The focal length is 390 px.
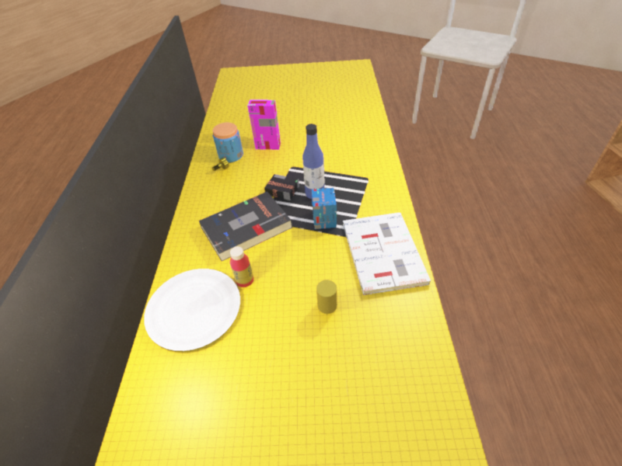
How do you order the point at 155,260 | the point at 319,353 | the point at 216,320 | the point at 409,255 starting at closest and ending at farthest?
1. the point at 319,353
2. the point at 216,320
3. the point at 409,255
4. the point at 155,260

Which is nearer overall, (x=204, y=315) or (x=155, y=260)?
(x=204, y=315)

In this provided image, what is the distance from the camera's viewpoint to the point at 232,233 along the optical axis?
106.2 centimetres

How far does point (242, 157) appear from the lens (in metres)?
1.355

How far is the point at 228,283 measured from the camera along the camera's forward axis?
0.970 meters

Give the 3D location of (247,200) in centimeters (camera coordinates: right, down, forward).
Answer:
(-18.7, -9.5, 115.0)

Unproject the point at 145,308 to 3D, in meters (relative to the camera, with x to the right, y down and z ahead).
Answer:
(-0.401, 0.184, 0.948)

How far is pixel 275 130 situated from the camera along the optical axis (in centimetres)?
131.7

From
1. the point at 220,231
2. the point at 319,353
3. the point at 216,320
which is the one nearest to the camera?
the point at 319,353

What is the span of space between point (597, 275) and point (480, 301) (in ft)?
1.765

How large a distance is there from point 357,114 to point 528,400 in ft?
3.889

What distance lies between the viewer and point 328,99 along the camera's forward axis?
160.1 cm

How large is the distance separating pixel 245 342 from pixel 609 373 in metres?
1.327

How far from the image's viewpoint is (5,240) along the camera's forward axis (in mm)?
1996

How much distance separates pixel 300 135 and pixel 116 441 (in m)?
1.072

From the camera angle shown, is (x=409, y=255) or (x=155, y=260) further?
(x=155, y=260)

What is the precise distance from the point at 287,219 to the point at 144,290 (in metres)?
0.535

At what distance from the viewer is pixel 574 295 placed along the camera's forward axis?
160.1 centimetres

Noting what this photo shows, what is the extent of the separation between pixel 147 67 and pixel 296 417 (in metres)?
1.223

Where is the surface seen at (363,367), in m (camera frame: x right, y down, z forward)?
(0.110, 0.283, 0.819)

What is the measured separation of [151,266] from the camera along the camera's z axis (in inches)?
51.15

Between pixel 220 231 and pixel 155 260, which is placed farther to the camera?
pixel 155 260

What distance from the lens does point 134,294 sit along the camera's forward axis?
3.862ft
